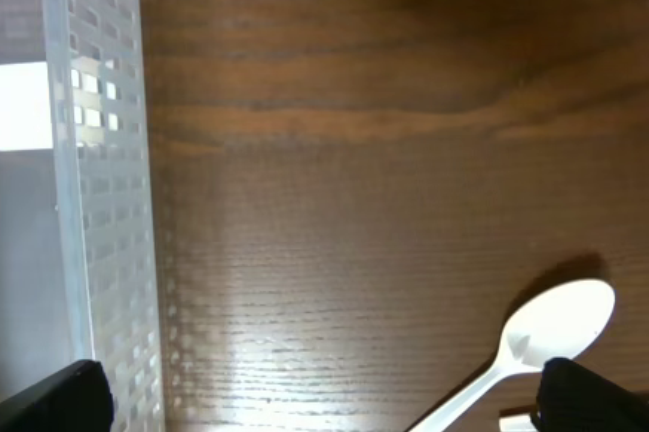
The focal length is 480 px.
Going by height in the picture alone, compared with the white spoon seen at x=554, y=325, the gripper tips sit lower.
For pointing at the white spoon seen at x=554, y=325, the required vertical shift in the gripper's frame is down.
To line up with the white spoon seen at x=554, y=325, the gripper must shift right.
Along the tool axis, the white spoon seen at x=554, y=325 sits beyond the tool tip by 0.128 m.
